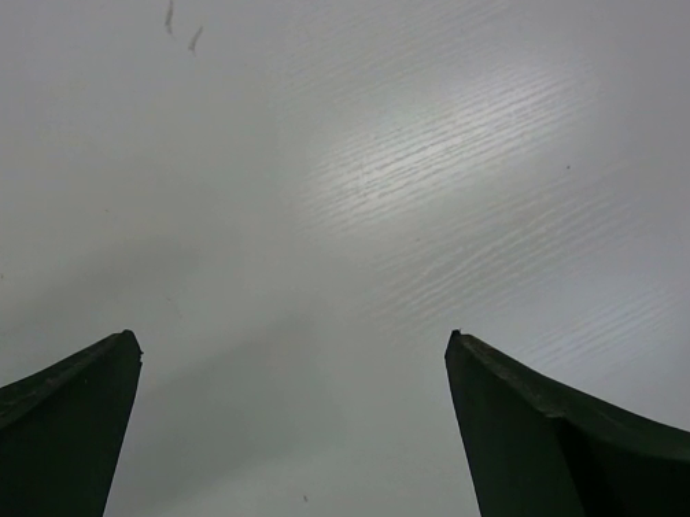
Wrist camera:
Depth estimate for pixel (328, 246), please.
~11.7 inches
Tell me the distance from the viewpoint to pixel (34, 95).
~10.7 inches
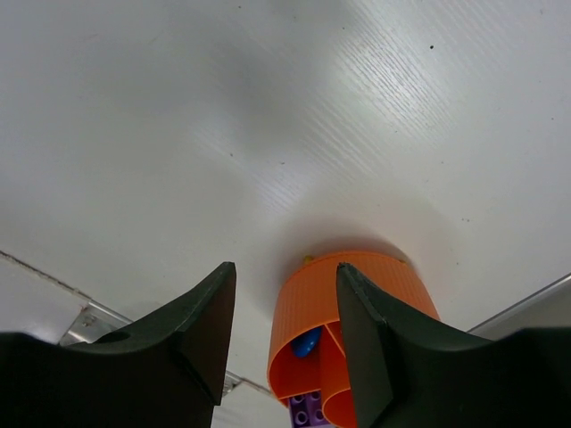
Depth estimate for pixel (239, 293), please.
~14.2 inches
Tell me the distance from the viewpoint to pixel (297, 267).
~13.4 inches
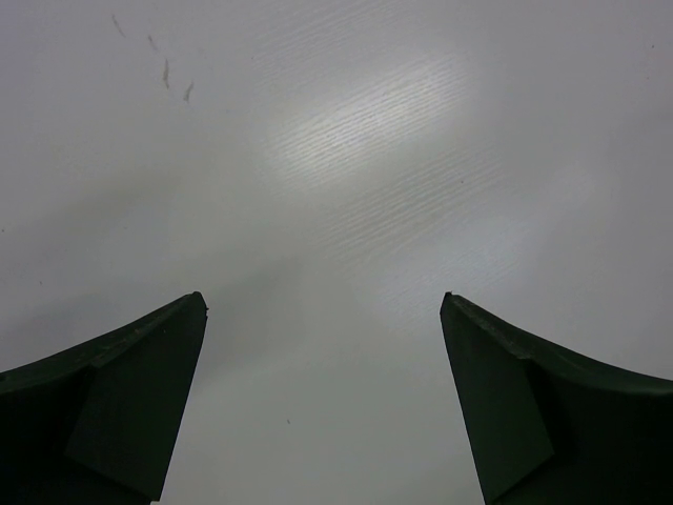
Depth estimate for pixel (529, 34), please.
~13.0 inches
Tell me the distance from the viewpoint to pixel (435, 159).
~13.0 inches
